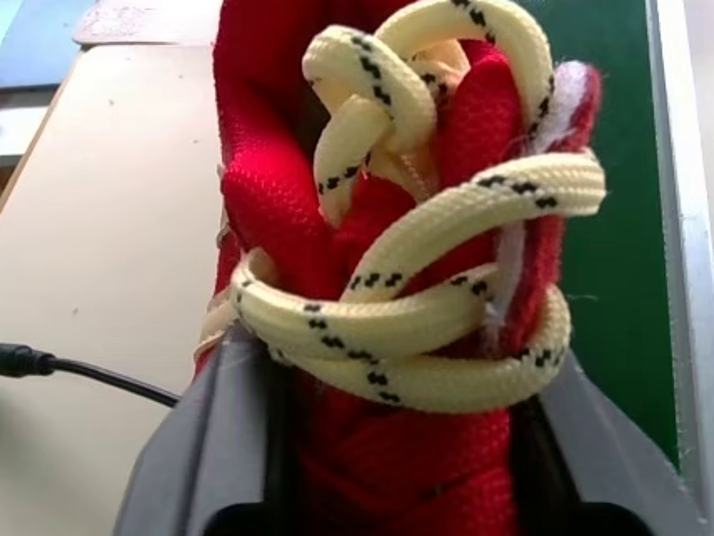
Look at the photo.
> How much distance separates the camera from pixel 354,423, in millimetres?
64 millimetres
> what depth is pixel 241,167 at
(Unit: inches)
3.1 inches
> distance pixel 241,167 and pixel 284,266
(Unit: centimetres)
1.4 centimetres
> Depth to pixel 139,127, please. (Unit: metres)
0.266 metres
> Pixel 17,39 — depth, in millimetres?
448 millimetres
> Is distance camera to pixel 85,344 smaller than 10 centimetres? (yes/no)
No
